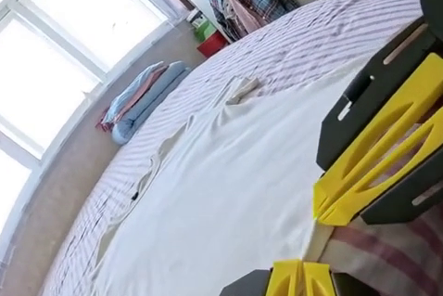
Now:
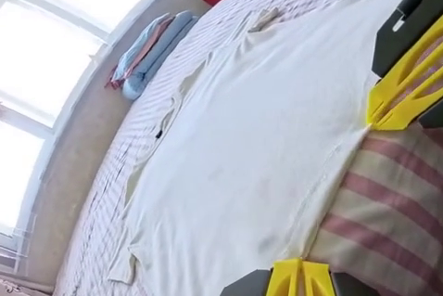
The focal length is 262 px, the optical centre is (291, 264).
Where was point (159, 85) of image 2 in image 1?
[144, 138]
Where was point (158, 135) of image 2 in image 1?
[135, 196]
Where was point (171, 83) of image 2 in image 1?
[154, 139]
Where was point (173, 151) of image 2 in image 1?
[144, 222]
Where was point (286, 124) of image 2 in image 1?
[245, 228]
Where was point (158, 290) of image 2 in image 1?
out of view
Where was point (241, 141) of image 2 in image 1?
[203, 234]
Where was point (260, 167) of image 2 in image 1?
[216, 273]
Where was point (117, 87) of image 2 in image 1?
[106, 130]
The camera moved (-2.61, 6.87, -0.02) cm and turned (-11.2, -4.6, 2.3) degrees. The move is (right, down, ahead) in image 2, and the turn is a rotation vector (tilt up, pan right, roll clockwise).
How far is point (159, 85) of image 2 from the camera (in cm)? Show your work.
Match in image 1: (144, 138)
Lens distortion: too large to triangulate
Depth ≈ 101.5 cm
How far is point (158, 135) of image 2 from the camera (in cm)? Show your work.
Match in image 1: (135, 196)
Lens distortion: too large to triangulate
Depth ≈ 65.5 cm
